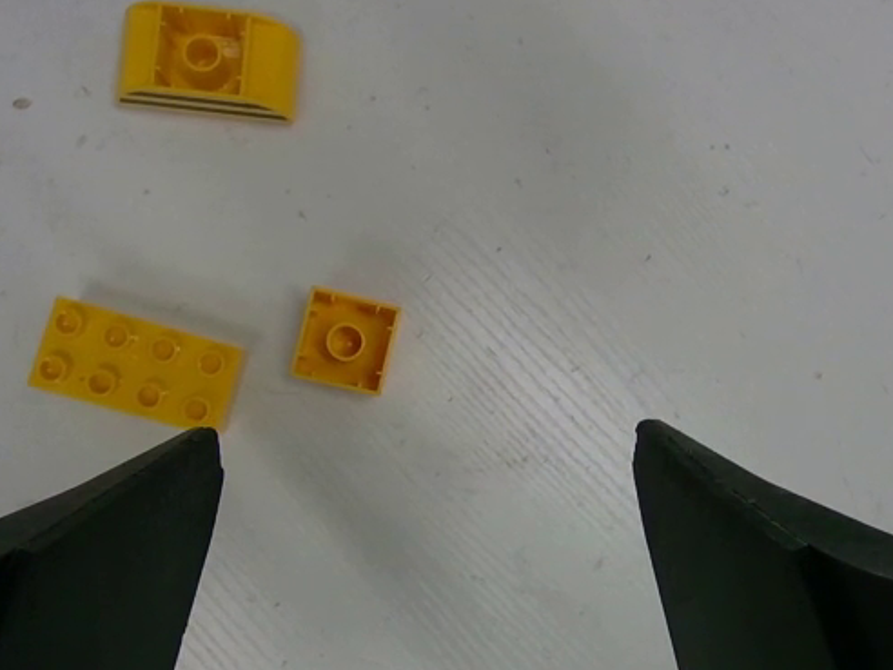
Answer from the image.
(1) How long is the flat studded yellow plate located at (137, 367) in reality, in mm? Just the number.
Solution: 66
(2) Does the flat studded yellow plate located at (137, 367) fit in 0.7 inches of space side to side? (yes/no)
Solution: No
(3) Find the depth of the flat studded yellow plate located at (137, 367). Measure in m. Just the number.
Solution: 0.240
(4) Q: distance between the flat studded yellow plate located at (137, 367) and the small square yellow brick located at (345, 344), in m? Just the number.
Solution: 0.070
